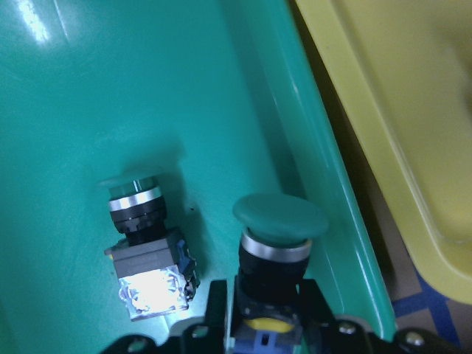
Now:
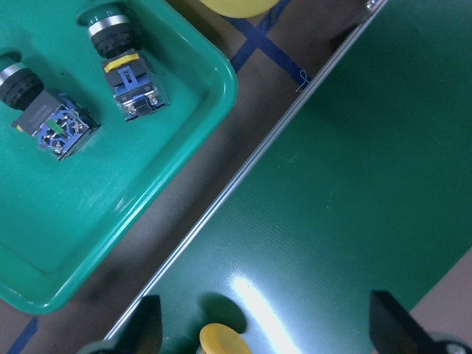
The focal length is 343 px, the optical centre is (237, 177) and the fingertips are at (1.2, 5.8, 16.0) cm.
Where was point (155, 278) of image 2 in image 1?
out of view
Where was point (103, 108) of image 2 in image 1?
[211, 264]
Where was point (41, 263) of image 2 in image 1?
out of view
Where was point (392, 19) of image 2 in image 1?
out of view
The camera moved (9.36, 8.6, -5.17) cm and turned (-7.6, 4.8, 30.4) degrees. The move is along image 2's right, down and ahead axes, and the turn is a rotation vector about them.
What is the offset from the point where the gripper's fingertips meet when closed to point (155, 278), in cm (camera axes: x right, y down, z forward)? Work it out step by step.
Same point in image 1: out of view, so can't triangulate
Depth by eye ≈ 22.8 cm
Right of the camera = (x − centre x) × depth ÷ focal length = (155 − 237) × 22.8 ÷ 343 = -5.5 cm
Down from the camera = (y − centre y) × depth ÷ focal length = (278 − 177) × 22.8 ÷ 343 = 6.7 cm
From the fingertips = (right, down, depth) − fingertips = (-5.5, 6.7, 22.8) − (1.2, 5.8, 16.0) = (-6.7, 0.9, 6.8) cm
Would closing now pinch that exact spot? no
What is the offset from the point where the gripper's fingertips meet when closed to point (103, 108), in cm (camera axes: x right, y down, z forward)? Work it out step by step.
Same point in image 1: (211, 264)
Lens distortion: small
With the camera's turn undone = (211, 264) rotated by (7.6, -4.8, -30.4) degrees = (219, 228)
Parallax in y = 228 − 108 = 120 px
Pixels from centre = 228 − 177 = 51 px
Depth = (focal length × move down − pixels from centre × move ahead) ÷ parallax = (343 × 8.6 − 51 × (-5.17)) ÷ 120 = (2949.8 − (-263.67)) ÷ 120 = 3213.47 ÷ 120 = 26.8 cm
Right of the camera = (x − centre x) × depth ÷ focal length = (103 − 237) × 26.8 ÷ 343 = -10.5 cm
Down from the camera = (y − centre y) × depth ÷ focal length = (108 − 177) × 26.8 ÷ 343 = -5.4 cm
From the fingertips = (right, down, depth) − fingertips = (-10.5, -5.4, 26.8) − (1.2, 5.8, 16.0) = (-11.7, -11.2, 10.8) cm
Would closing now pinch that exact spot? no
